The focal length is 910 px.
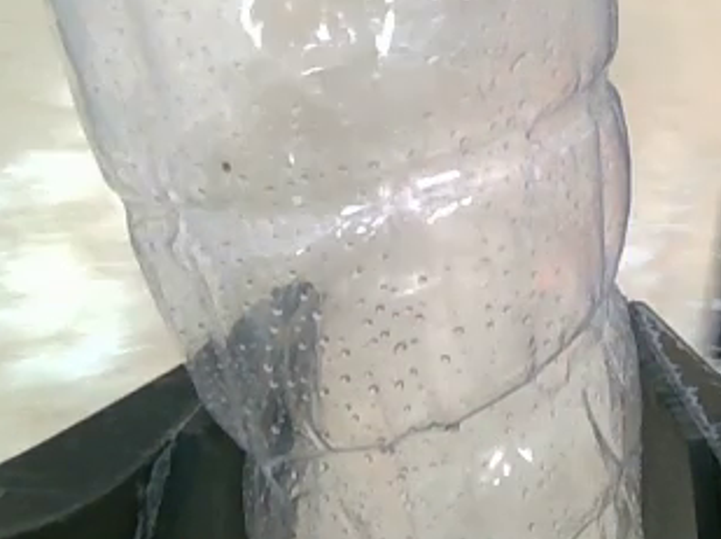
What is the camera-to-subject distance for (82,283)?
273 millimetres

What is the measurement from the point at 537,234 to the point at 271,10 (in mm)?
34

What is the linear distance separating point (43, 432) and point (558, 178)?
0.701 ft

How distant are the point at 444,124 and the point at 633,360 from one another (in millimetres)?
50

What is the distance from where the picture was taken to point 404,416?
90mm

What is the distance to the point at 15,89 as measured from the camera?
0.273m

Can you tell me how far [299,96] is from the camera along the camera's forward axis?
0.077 m

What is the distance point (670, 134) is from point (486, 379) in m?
0.242

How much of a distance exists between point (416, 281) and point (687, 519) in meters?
0.037

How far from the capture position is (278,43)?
0.248 feet

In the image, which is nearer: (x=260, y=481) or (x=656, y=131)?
(x=260, y=481)

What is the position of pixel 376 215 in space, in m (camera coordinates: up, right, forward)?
(0.005, 0.002, 0.083)

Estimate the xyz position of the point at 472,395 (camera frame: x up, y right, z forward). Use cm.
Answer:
(-1.2, 1.1, 9.0)

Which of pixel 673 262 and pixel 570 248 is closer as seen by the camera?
pixel 570 248

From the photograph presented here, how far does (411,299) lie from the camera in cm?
8.6

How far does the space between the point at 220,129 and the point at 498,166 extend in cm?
2.6

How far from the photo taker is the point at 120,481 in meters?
0.085

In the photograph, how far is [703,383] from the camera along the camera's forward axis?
3.94 inches

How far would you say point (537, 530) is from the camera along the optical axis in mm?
94

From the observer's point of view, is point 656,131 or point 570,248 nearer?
point 570,248

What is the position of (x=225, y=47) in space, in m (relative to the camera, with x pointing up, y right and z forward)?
(0.018, -0.011, 0.076)
